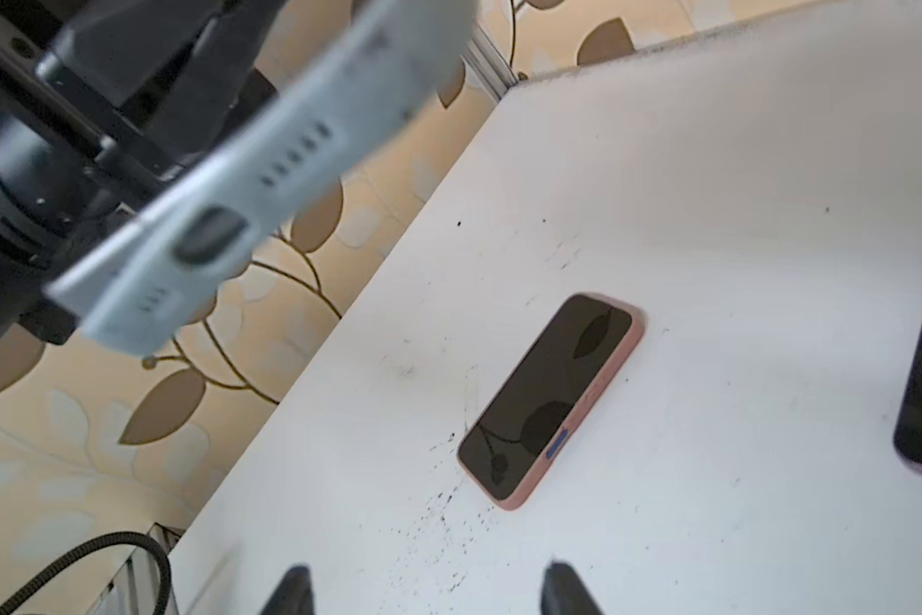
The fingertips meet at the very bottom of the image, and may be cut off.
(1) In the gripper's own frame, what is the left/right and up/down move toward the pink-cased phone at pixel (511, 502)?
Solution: right 55mm; down 210mm
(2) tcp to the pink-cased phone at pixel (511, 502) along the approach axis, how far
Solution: 211mm
